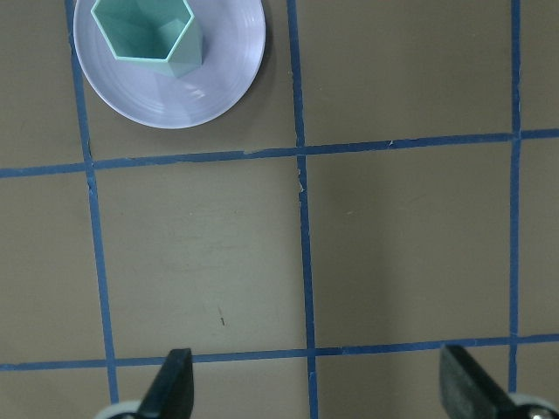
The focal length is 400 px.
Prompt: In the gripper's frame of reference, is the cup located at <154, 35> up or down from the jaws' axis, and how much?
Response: Up 21.6 centimetres.

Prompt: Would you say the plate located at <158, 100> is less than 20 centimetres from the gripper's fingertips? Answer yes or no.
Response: No.

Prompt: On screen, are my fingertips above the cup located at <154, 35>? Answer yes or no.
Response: No.

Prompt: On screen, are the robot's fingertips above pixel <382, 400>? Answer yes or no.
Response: Yes.

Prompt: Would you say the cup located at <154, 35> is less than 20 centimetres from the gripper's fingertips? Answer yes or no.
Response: No.

